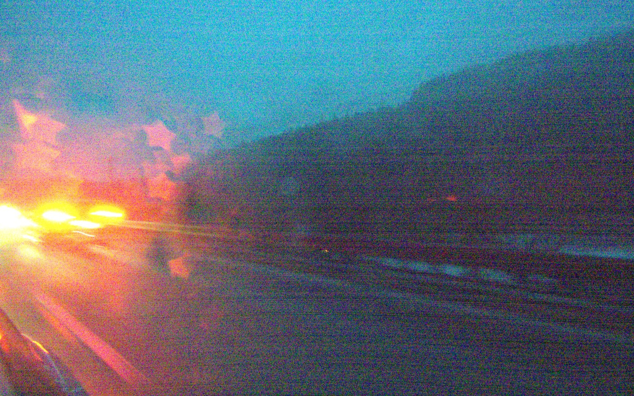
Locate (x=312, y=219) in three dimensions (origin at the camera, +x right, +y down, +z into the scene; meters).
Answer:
(0.03, 1.82, 27.56)

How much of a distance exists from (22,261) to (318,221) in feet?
67.9

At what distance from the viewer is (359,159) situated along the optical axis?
5611 centimetres

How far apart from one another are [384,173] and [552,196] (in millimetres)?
30372

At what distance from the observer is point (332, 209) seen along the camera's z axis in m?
26.3

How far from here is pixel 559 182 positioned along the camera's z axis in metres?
74.8

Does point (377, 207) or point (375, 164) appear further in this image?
point (375, 164)

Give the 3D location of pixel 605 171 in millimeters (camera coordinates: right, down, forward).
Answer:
(68632, -5713, 77065)

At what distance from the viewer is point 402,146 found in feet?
194

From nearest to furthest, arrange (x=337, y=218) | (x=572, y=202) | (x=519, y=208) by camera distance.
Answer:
1. (x=519, y=208)
2. (x=337, y=218)
3. (x=572, y=202)

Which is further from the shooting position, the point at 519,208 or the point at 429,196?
the point at 429,196

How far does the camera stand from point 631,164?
6998 cm

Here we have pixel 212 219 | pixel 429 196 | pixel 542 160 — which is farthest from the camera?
pixel 542 160

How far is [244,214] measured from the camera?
120 feet

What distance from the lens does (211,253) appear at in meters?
23.7

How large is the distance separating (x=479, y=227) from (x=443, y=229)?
2.04 metres

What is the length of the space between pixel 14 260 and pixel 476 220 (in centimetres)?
2112

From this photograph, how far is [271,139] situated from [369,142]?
57.9 metres

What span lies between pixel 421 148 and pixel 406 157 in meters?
2.94

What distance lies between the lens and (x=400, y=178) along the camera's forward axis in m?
64.1

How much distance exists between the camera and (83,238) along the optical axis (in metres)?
7.67

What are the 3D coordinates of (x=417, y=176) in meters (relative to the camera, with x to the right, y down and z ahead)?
(17.90, -3.43, 55.86)
